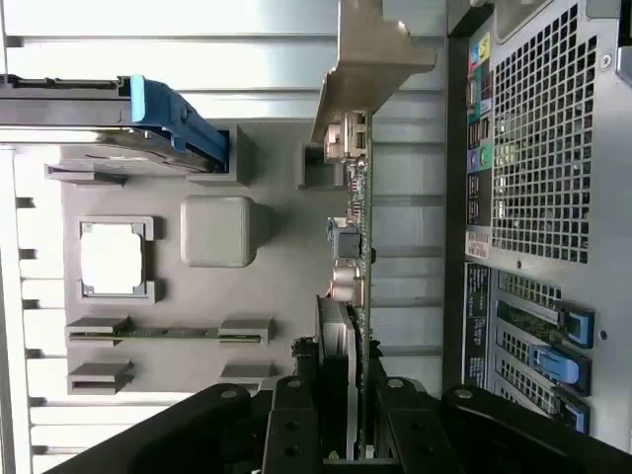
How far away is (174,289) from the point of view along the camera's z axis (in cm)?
29.8

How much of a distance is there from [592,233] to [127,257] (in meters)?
0.28

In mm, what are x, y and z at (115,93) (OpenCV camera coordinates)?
(-73, -55, 142)

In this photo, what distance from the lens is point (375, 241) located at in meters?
0.30

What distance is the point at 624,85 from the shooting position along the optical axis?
140 mm

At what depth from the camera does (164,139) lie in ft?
0.52

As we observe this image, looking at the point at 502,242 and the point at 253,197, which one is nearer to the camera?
the point at 502,242

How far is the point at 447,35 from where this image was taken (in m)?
0.28

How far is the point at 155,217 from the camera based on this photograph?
29.4 centimetres

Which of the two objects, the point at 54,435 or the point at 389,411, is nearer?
the point at 389,411

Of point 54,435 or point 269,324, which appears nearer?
point 269,324

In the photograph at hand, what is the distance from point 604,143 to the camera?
14.9 cm

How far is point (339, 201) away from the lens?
0.969 feet

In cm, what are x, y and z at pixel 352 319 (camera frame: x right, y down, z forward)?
(1.3, 2.7, 13.6)

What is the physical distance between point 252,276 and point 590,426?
0.22 m

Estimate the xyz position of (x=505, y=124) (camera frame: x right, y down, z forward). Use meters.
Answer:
(0.112, -0.069, 0.227)

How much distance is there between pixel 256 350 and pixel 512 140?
227 mm

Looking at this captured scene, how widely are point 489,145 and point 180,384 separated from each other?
0.28m

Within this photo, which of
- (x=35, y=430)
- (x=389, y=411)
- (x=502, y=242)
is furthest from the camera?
(x=35, y=430)

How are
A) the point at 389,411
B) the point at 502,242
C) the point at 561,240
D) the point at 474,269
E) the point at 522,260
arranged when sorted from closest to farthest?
the point at 389,411 → the point at 561,240 → the point at 522,260 → the point at 502,242 → the point at 474,269

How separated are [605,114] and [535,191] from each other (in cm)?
5.6

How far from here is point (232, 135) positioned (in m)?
0.25

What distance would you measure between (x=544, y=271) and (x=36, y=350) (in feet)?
1.20
